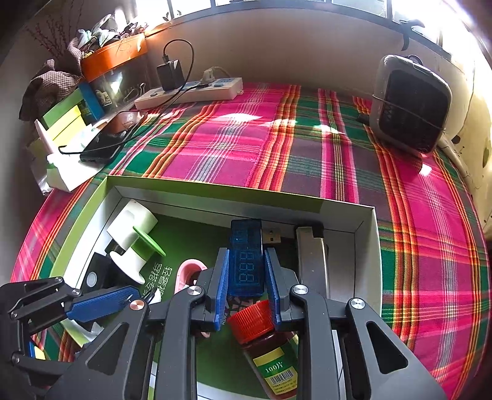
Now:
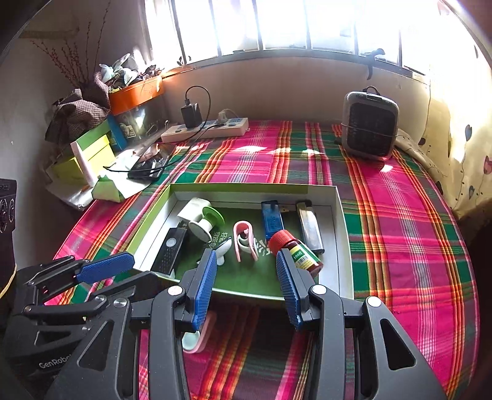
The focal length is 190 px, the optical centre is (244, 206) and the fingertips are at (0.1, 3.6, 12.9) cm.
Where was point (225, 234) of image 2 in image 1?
[169, 269]
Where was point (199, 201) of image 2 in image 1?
[136, 209]
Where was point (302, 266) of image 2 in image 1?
[277, 387]
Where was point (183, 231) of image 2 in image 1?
[107, 263]
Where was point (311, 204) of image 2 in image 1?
[322, 230]
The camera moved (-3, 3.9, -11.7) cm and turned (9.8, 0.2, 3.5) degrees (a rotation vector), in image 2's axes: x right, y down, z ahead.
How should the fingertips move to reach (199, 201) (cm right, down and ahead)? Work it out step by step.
Match in image 1: (136, 209)
Lens distortion: too large to triangulate
Estimated depth ~ 25.7 cm
Right of the camera ~ -6.3 cm
Down from the camera ~ -0.7 cm
Offset = (right, down, depth) - fingertips = (-6.3, -0.7, 25.7) - (0.1, 3.6, 12.9) = (-6.4, -4.3, 12.8) cm
Between the fingers? no
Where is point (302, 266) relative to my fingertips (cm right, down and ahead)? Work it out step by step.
Match in image 1: (277, 387)
Lens distortion: too large to triangulate
Estimated depth ~ 16.0 cm
Right of the camera ~ 5.2 cm
Down from the camera ~ 5.4 cm
Offset = (right, down, depth) - fingertips = (5.2, 5.4, 16.0) - (0.1, 3.6, 12.9) = (5.1, 1.8, 3.1) cm
Between the fingers? no
